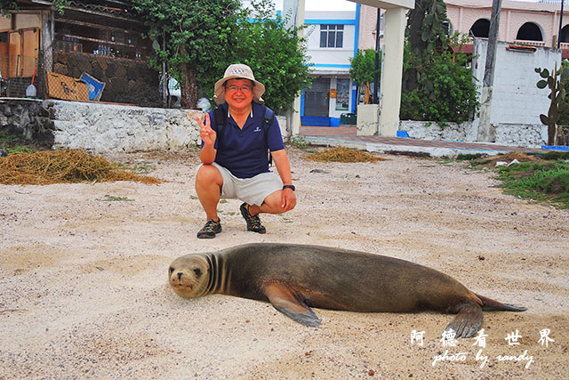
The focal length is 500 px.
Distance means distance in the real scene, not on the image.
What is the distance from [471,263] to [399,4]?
12.2 m

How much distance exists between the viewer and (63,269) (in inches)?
118

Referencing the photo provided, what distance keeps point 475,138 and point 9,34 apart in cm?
1335

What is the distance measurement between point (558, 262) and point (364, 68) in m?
25.5

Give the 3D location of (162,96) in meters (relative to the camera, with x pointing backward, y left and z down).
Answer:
(-11.08, 2.70, -2.06)

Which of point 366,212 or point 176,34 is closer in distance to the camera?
point 366,212

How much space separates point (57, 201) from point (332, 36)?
2957 centimetres

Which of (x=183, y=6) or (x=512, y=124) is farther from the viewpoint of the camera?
(x=512, y=124)

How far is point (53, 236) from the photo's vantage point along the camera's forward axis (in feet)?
12.3

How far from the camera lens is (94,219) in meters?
4.39

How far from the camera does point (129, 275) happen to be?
116 inches

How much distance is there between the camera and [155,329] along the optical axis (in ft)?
7.45

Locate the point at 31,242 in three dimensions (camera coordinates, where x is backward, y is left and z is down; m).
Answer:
(-3.54, 1.78, 0.37)

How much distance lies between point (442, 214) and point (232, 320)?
3440 millimetres

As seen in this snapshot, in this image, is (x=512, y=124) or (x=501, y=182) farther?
(x=512, y=124)

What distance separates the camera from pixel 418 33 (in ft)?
52.2

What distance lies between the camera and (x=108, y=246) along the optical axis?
352cm

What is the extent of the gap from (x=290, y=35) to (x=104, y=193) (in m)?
7.79

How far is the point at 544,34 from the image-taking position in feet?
98.1

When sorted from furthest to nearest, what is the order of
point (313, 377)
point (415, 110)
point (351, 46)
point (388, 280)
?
point (351, 46)
point (415, 110)
point (388, 280)
point (313, 377)

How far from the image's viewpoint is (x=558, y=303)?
2.65 meters

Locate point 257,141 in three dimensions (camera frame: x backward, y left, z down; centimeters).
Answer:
(-390, 21, -38)

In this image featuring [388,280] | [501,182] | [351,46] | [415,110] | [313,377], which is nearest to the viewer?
[313,377]
